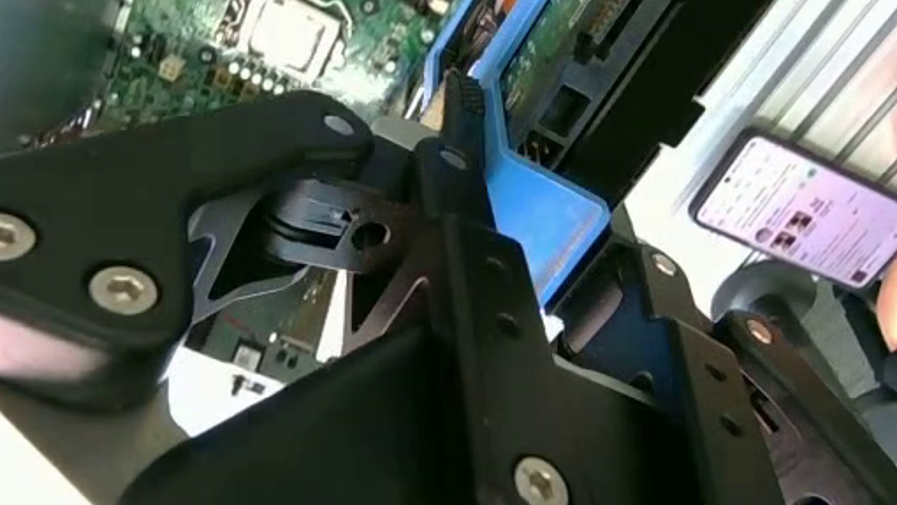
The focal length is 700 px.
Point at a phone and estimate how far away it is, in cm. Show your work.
Pixel: (776, 199)
Opposite edges: (786, 261), (832, 164)
Span in the image = sqrt((832 - 786)^2 + (261 - 164)^2) = 107 px
True span ≈ 7.9 cm
Distance from the camera = focal length * true span / span in the image = 700 * 7.9 / 107 = 51.7 cm
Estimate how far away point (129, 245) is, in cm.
7.1
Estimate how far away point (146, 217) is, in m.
0.076
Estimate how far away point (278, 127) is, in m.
0.101
